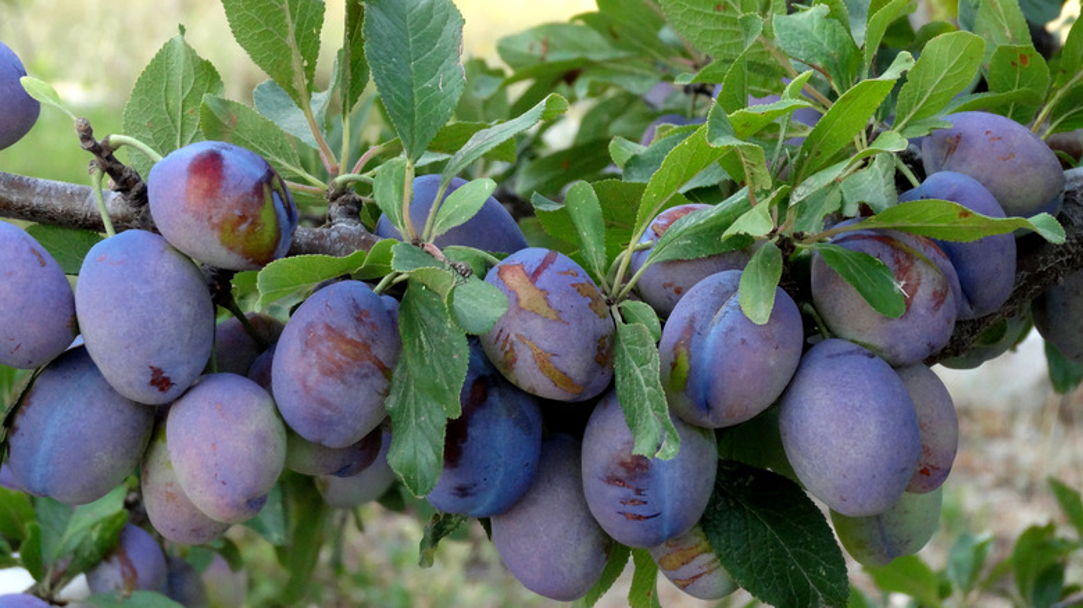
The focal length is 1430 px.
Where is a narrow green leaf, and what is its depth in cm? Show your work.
Pixel: (425, 387)
Edge pixels: (417, 493), (431, 290)
Size in the image = √((431 - 417)² + (493 - 290)²) = 203 px
True size ≈ 4.6 cm
Distance = focal length × true size / size in the image = 1430 × 4.6 / 203 = 32.4 cm
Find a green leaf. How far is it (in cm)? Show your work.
Pixel: (955, 221)
Edge pixels: (853, 224), (1061, 229)
Size in the image = √((1061 - 853)² + (229 - 224)²) = 208 px
True size ≈ 4.8 cm
Distance = focal length × true size / size in the image = 1430 × 4.8 / 208 = 33.0 cm
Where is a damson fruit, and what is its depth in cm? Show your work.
Pixel: (849, 428)
Edge pixels: (824, 342), (874, 514)
Size in the image = √((874 - 824)² + (514 - 342)²) = 179 px
True size ≈ 4.1 cm
Distance = focal length × true size / size in the image = 1430 × 4.1 / 179 = 32.8 cm
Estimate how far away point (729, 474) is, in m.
0.369
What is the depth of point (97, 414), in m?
0.339
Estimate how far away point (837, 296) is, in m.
0.344
